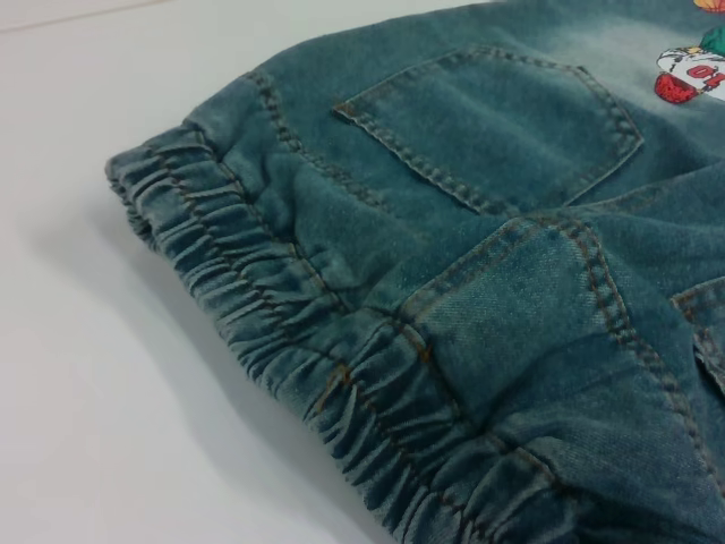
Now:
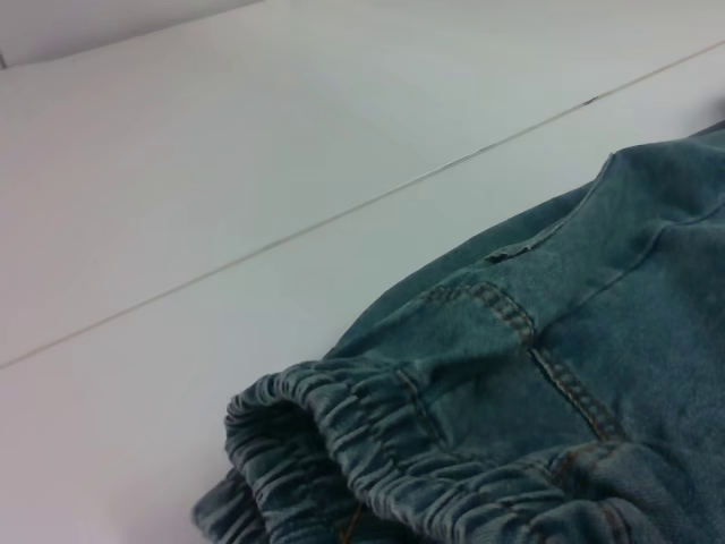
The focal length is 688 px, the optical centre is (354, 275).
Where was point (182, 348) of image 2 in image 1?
[95, 60]
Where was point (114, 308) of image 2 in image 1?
[28, 17]
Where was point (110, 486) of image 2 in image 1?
[17, 154]
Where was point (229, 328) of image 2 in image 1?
[143, 52]
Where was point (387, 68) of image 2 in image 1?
out of view
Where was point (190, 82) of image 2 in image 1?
out of view
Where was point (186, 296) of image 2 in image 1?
[102, 18]
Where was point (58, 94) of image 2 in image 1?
out of view
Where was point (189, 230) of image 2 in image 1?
out of view
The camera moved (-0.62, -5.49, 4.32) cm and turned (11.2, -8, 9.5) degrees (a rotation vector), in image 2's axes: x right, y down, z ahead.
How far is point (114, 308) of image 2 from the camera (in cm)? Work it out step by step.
In image 1: (28, 17)
Lens distortion: small
With the camera's turn undone = (28, 17) rotated by (-11.2, 8, -9.5) degrees = (127, 214)
Disparity in y = 214 − 308 = -94 px
Pixels from centre = 214 − 275 = -61 px
Depth = (focal length × move down − pixels from centre × move ahead) ÷ disparity = (688 × (-5.49) − (-61) × 4.32) ÷ (-94) = (-3777.12 − (-263.52)) ÷ (-94) = -3513.6 ÷ (-94) = 37.4 cm
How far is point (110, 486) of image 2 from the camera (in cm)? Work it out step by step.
In image 1: (17, 154)
Lens distortion: small
With the camera's turn undone = (17, 154) rotated by (-11.2, 8, -9.5) degrees = (128, 338)
Disparity in y = 338 − 486 = -148 px
Pixels from centre = 338 − 275 = 63 px
Depth = (focal length × move down − pixels from centre × move ahead) ÷ disparity = (688 × (-5.49) − 63 × 4.32) ÷ (-148) = (-3777.12 − 272.16) ÷ (-148) = -4049.28 ÷ (-148) = 27.4 cm
